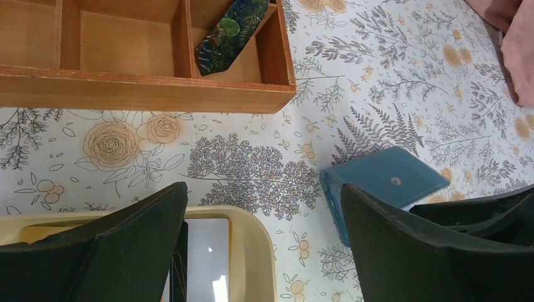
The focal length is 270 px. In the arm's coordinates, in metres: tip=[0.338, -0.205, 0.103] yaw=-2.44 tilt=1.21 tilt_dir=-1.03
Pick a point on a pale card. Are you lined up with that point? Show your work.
Pale card: pixel (208, 255)
Spot straight below the gripper: (222, 205)
Gap right in the picture ~ -0.012 m
Gap up in the picture ~ -0.039 m
Picture right, in the arm's axes = (cos(yaw), sin(yaw)) = (cos(-2.44), sin(-2.44)) = (-0.764, -0.645)
Picture up, in the arm's axes = (-sin(yaw), cos(yaw)) = (0.645, -0.764)
Move = gap right * picture right + gap up * picture up = -0.012 * (-0.764, -0.645) + (-0.039) * (0.645, -0.764) = (-0.016, 0.038) m
Goal = tip + move = (0.338, -0.205) + (-0.016, 0.038) = (0.322, -0.167) m
Distance to move = sqrt((-0.016)**2 + 0.038**2) = 0.041 m
Lined up (within 0.02 m)? 0.041 >= 0.02, so no
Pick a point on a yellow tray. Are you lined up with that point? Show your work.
Yellow tray: pixel (255, 245)
Spot straight below the gripper: (222, 205)
Gap right in the picture ~ 0.022 m
Gap up in the picture ~ -0.033 m
Picture right, in the arm's axes = (cos(yaw), sin(yaw)) = (cos(-2.44), sin(-2.44)) = (-0.764, -0.645)
Picture up, in the arm's axes = (-sin(yaw), cos(yaw)) = (0.645, -0.764)
Move = gap right * picture right + gap up * picture up = 0.022 * (-0.764, -0.645) + (-0.033) * (0.645, -0.764) = (-0.038, 0.011) m
Goal = tip + move = (0.338, -0.205) + (-0.038, 0.011) = (0.300, -0.194) m
Distance to move = sqrt((-0.038)**2 + 0.011**2) = 0.040 m
Lined up (within 0.02 m)? 0.040 >= 0.02, so no
